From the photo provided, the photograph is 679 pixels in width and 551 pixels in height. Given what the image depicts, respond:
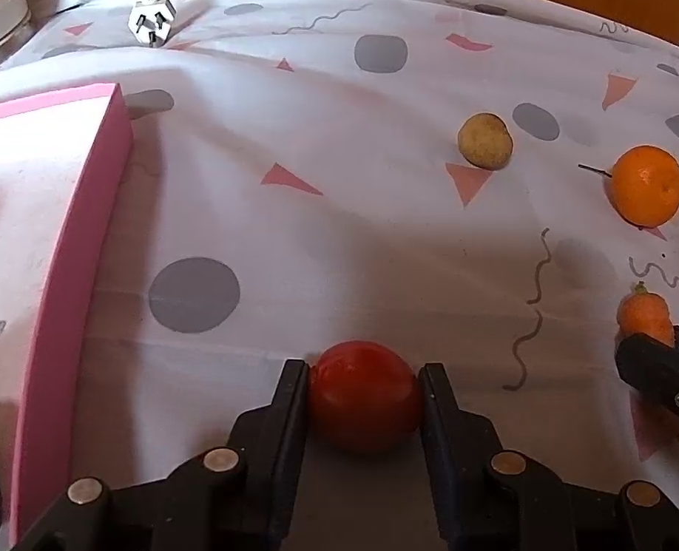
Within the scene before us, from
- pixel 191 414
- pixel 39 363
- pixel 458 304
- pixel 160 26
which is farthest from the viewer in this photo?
pixel 160 26

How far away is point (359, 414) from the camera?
103mm

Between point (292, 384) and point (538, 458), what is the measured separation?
0.08 meters

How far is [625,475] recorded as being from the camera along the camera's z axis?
11.4 cm

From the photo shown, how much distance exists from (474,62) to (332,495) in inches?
9.42

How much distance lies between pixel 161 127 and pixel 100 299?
0.314ft

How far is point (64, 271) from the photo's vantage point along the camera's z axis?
0.372 feet

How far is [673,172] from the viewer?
0.17m

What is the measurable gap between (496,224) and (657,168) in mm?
92

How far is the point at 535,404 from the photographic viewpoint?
0.426 feet

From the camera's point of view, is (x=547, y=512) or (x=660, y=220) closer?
(x=547, y=512)

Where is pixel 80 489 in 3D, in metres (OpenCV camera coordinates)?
(-0.048, 0.040, 0.067)

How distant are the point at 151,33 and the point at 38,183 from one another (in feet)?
0.50

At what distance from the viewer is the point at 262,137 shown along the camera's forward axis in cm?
19.5

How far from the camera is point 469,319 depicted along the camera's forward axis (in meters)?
0.15

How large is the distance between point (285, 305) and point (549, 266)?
0.344ft

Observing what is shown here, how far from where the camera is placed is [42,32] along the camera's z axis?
283mm

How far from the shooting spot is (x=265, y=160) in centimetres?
18.6

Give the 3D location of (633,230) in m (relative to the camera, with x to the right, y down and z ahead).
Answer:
(0.145, -0.021, 0.190)

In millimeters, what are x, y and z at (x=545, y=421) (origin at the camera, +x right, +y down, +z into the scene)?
(63, 46, 126)

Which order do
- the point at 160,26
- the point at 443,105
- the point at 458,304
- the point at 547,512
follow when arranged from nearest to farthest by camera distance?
the point at 547,512 < the point at 458,304 < the point at 443,105 < the point at 160,26

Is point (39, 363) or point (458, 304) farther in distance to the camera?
point (458, 304)

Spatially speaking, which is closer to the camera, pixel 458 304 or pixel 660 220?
pixel 458 304
